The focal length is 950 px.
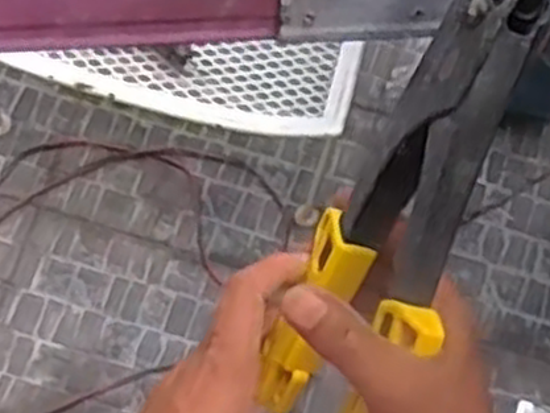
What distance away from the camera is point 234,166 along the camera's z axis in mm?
1539

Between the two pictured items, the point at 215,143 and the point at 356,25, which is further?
the point at 215,143

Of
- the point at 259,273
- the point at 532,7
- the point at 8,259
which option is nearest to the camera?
the point at 532,7

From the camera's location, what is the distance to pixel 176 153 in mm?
1532

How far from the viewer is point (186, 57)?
1.176m

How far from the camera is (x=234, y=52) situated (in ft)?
3.899

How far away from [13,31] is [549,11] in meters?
0.233

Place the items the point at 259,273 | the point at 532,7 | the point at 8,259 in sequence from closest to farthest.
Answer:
the point at 532,7, the point at 259,273, the point at 8,259

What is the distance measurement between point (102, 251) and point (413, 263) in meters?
1.152

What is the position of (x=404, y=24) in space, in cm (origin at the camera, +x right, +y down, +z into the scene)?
(6.5, -9.1, 46.9)

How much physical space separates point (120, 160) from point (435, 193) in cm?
118.6

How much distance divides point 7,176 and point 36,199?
6.1 cm

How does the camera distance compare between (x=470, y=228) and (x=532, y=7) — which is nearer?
(x=532, y=7)

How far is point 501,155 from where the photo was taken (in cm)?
153.8

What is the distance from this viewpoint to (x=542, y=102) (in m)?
1.385

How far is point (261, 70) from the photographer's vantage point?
1.184 m

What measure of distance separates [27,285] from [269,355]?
108.9cm

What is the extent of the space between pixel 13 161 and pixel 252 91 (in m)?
0.519

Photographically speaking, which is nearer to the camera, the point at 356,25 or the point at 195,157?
the point at 356,25

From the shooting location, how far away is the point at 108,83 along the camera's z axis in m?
1.166

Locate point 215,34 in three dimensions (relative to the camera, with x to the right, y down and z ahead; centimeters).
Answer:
(-2.9, -8.3, 45.4)

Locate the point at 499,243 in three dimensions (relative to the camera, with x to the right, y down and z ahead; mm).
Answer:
(362, 59, 1530)

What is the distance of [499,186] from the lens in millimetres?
1535
